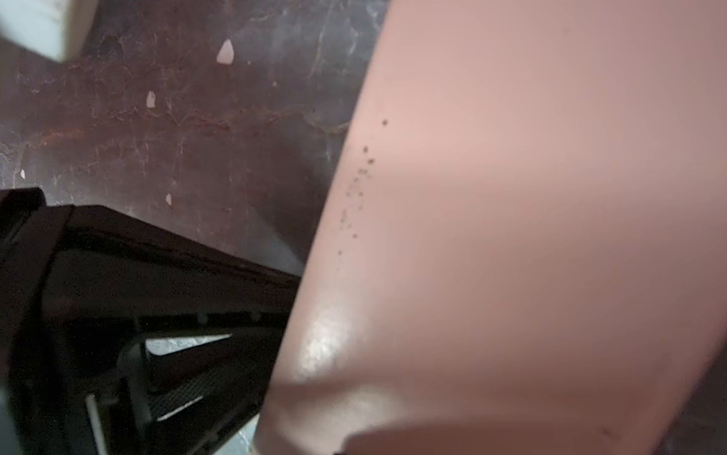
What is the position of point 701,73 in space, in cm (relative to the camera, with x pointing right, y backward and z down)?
(4.6, -7.2, -2.0)

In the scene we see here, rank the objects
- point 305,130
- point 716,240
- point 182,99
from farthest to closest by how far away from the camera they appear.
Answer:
1. point 182,99
2. point 305,130
3. point 716,240

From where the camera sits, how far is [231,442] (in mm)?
162

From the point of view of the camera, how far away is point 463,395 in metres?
0.084

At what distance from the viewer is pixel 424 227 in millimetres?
84

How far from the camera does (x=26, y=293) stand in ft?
0.219

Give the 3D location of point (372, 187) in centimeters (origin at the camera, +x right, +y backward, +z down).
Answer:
(0.1, -8.7, -0.8)

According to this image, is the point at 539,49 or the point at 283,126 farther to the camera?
the point at 283,126

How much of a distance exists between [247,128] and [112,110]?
0.302 ft

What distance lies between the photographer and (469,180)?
0.082 meters

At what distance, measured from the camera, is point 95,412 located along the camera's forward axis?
7.6cm

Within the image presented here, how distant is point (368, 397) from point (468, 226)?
3.9 centimetres

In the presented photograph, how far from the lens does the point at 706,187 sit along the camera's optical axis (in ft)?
0.238

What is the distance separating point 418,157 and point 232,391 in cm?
8.0

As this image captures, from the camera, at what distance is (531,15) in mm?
78

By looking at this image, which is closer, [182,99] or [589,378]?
[589,378]

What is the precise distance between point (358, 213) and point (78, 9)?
0.062m

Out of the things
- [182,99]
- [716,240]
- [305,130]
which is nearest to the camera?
[716,240]

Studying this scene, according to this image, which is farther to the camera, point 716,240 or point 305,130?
point 305,130

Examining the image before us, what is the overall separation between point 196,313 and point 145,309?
1.2 cm

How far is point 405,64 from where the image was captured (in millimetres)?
85

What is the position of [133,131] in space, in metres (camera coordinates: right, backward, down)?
(-0.110, -0.182, -0.043)

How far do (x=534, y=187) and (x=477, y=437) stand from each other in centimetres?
4.4
